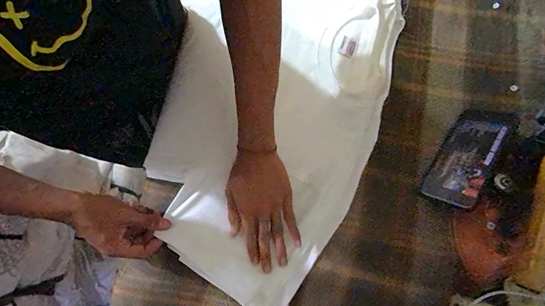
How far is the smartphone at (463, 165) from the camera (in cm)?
45.6
